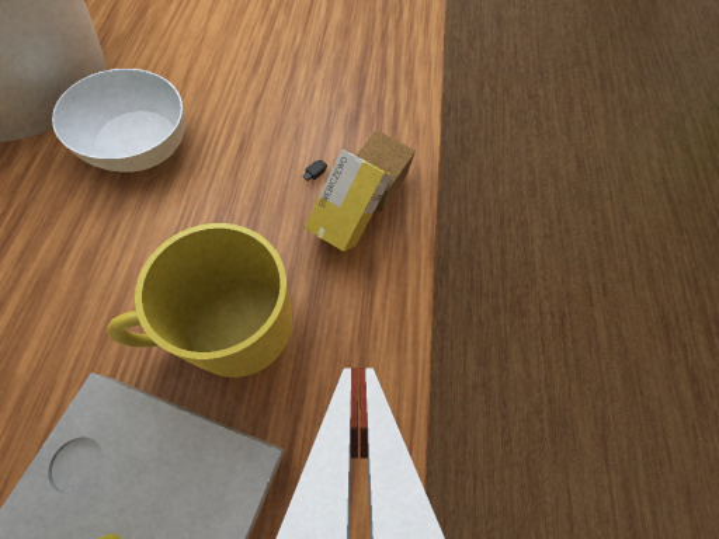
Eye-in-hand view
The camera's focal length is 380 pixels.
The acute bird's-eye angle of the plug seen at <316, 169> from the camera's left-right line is 48°.
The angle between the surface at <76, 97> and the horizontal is 82°.
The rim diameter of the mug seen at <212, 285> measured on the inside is 8.5 cm.
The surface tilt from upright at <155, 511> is 90°.
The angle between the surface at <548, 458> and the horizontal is 0°.
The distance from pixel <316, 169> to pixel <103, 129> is 21.9 cm.
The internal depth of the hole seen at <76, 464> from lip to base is 0.4 cm.
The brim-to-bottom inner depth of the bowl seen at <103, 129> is 3.7 cm.
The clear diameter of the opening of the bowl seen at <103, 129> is 10.8 cm.
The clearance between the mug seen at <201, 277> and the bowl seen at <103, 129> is 12.2 cm.
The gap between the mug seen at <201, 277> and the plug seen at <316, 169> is 11.4 cm.
